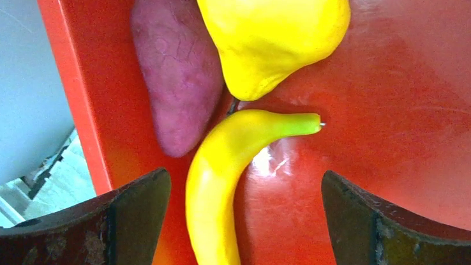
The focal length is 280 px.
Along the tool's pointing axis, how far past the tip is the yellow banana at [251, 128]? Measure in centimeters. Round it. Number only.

3

